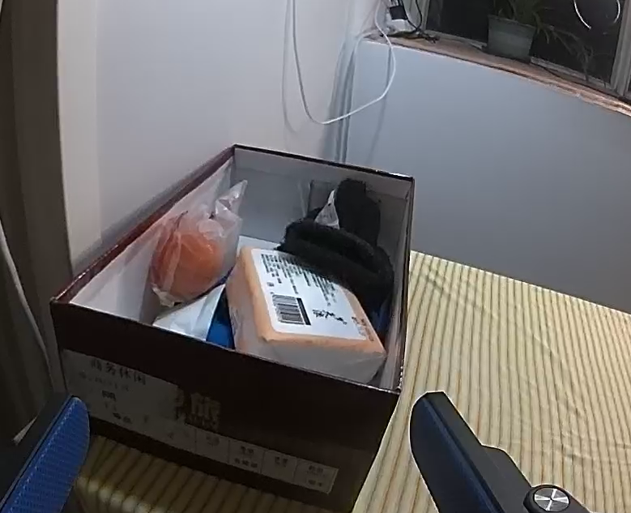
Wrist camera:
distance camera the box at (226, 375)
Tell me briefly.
Roughly 229 millimetres.

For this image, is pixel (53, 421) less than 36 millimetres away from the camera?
No.

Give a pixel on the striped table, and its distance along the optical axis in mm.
(543, 375), 399 millimetres

